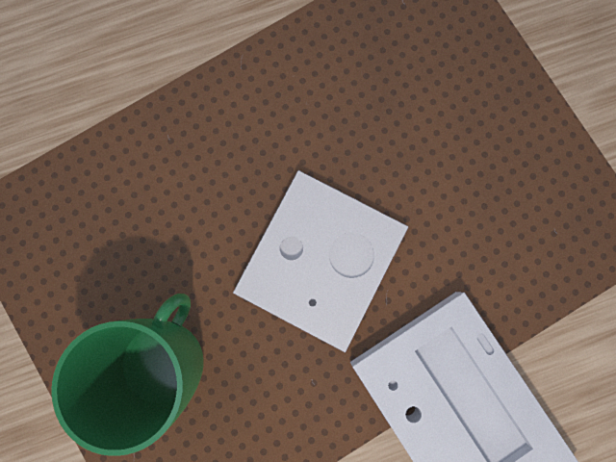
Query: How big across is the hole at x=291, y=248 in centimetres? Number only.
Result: 2.3
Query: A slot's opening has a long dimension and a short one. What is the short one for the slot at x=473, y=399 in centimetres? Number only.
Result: 4.2
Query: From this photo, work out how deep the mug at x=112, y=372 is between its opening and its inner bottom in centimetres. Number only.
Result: 11.1
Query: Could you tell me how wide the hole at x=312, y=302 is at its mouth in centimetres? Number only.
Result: 0.8
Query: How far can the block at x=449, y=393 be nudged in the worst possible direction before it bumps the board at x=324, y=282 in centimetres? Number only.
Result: 1.3
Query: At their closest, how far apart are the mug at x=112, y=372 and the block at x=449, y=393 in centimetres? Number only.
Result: 13.7
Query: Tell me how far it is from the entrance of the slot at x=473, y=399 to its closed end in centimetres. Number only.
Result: 1.2
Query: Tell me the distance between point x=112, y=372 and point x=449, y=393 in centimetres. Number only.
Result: 31.3
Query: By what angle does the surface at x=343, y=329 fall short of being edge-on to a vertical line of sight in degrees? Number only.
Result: 90
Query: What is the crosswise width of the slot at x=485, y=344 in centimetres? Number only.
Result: 0.8
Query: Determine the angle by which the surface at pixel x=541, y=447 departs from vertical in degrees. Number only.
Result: 90
